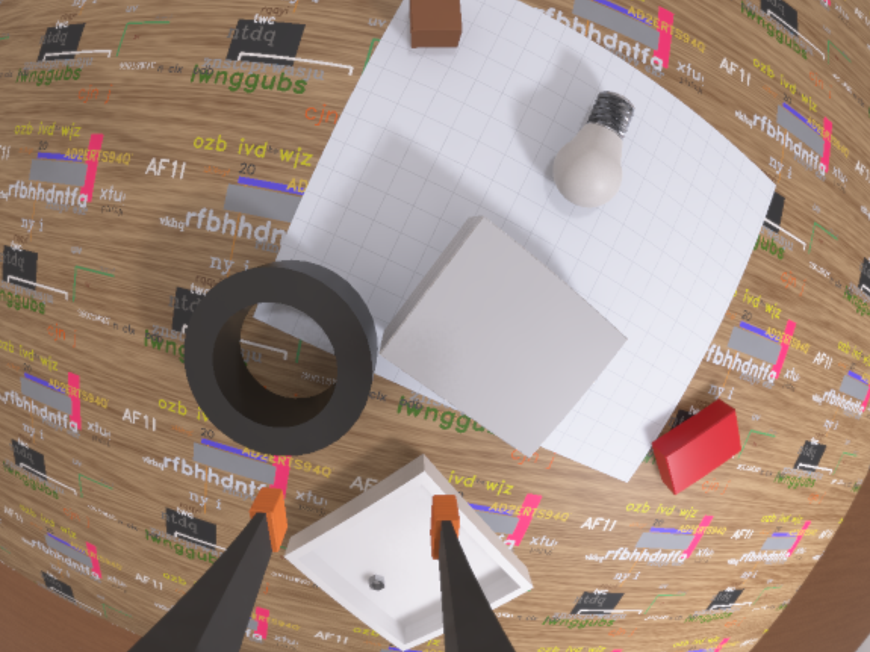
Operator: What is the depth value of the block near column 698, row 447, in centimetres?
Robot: 28
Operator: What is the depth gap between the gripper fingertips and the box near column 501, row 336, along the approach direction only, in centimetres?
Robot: 10
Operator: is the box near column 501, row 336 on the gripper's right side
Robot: yep
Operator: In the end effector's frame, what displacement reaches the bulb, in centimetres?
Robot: right 12, up 15, forward 11
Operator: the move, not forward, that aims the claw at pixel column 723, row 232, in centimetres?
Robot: right 26, up 11
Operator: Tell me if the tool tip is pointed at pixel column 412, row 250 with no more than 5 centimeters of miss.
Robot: nope
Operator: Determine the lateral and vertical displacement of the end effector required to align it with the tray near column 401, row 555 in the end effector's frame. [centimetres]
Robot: right 2, down 16
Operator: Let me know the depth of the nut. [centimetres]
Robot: 34
